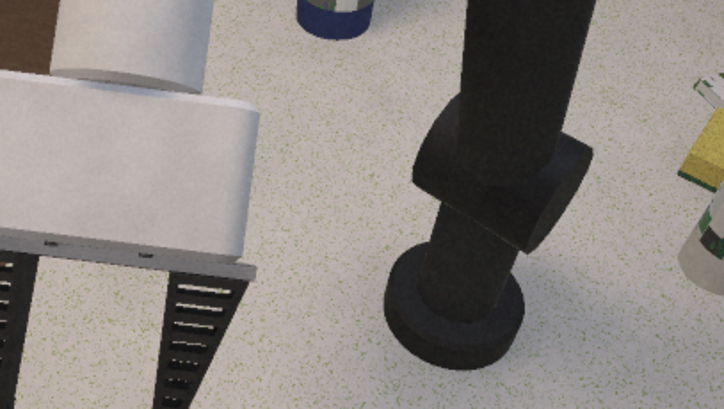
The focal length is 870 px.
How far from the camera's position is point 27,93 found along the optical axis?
29.6cm

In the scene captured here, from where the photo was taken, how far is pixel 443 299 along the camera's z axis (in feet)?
2.278

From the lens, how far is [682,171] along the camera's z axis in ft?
2.978

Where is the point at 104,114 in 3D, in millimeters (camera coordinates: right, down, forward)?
(-92, -32, 300)

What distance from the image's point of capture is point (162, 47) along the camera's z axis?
300mm

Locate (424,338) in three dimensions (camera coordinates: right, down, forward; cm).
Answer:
(4.6, 10.3, 69.9)

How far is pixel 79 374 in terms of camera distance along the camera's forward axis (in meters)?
0.663

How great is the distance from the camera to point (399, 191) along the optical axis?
84.4 centimetres

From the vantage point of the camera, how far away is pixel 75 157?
0.298m

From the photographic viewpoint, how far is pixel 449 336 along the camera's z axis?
698 millimetres

